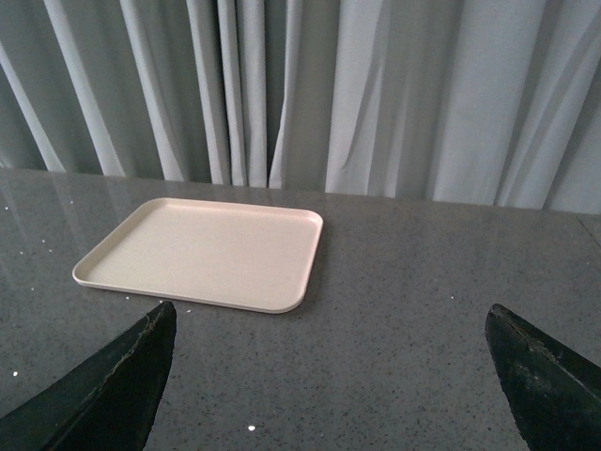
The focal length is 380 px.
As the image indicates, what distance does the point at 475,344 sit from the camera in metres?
0.391

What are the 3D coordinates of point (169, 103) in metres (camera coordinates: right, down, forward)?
(-0.233, -0.224, 0.661)

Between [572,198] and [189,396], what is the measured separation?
0.641 metres

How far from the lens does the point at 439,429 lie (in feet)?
1.029

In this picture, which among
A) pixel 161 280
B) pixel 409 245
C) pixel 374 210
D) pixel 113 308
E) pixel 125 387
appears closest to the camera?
pixel 125 387

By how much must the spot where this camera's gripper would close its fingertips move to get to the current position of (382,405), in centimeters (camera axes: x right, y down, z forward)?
(6.6, 13.5, 23.3)

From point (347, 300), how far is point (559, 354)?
0.377 metres

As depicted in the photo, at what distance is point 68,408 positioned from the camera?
6.2 cm

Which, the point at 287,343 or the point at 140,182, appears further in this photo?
the point at 140,182

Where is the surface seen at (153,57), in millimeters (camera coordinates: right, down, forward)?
(-241, -281, 607)

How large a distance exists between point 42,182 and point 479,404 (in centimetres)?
82.5

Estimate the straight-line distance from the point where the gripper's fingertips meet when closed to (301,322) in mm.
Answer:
329

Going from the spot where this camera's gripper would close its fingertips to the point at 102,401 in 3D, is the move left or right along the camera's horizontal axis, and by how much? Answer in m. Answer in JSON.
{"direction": "left", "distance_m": 0.044}

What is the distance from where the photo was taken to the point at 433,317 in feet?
1.394

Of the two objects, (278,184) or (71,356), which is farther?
(278,184)

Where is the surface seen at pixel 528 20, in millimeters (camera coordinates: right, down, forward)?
(285, -263, 465)

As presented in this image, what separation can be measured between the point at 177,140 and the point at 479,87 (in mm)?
516

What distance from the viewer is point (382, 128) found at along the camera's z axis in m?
0.589

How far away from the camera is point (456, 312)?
16.95 inches

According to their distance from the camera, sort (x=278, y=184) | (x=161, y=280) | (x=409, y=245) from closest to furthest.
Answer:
(x=161, y=280)
(x=409, y=245)
(x=278, y=184)

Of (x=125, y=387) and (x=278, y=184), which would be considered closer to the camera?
(x=125, y=387)

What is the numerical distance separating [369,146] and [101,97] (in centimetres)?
48.6

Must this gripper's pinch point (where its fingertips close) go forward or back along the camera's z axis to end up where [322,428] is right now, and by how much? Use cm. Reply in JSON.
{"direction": "forward", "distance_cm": 21.6}

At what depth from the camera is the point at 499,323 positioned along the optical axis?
94 millimetres

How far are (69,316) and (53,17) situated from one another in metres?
0.487

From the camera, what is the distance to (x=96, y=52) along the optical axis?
0.637 m

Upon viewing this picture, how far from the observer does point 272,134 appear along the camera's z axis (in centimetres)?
65.9
